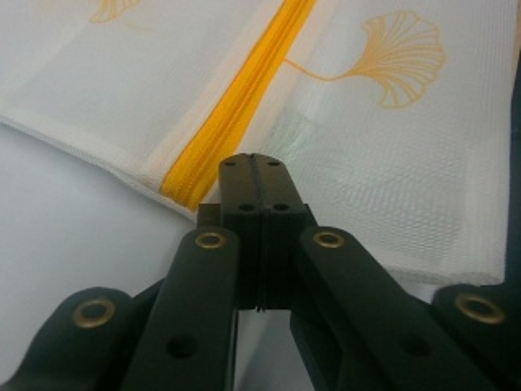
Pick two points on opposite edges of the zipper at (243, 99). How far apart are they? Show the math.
True size ≈ 1.4 cm
Edges: (227, 89), (257, 109)
Size in the image = √((257 − 227)² + (109 − 89)²) = 36 px
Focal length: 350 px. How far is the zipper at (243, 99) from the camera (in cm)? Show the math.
Depth = focal length × true size ÷ size in the image = 350 × 1.4 ÷ 36 = 13.6 cm
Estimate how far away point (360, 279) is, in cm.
6.1
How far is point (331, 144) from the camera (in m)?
0.11
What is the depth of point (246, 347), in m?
0.10
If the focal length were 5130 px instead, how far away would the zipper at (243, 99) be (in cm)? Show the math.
Depth = focal length × true size ÷ size in the image = 5130 × 1.4 ÷ 36 = 199.5 cm
